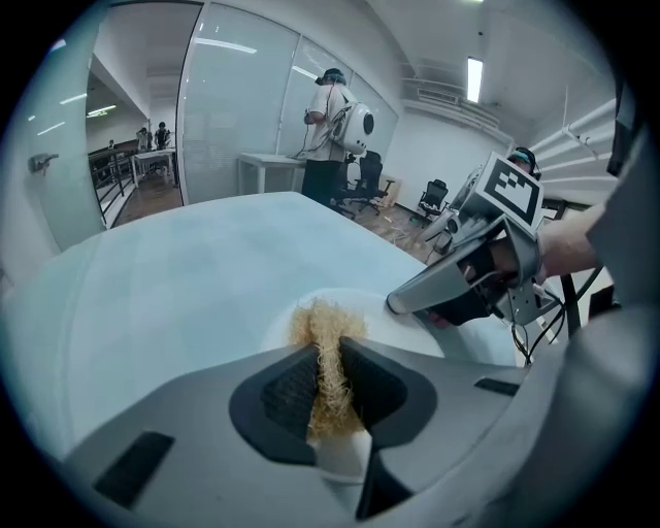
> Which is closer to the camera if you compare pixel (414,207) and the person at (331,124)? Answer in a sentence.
Comparing pixel (414,207) with the person at (331,124), the nearer to the camera is the person at (331,124).
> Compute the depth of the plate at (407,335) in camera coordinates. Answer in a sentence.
The plate at (407,335) has a depth from the camera of 140 millimeters.
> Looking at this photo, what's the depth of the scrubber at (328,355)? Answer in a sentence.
The z-distance from the camera to the scrubber at (328,355) is 100 millimeters.
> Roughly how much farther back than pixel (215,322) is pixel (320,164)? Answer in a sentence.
Along the optical axis, pixel (320,164) lies beyond pixel (215,322) by 1107 millimeters.
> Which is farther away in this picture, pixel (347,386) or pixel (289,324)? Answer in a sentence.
In terms of distance to the camera, between pixel (347,386) and pixel (289,324) the larger belongs to pixel (289,324).
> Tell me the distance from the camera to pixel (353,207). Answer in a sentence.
The distance from the camera to pixel (353,207) is 2758 millimeters.
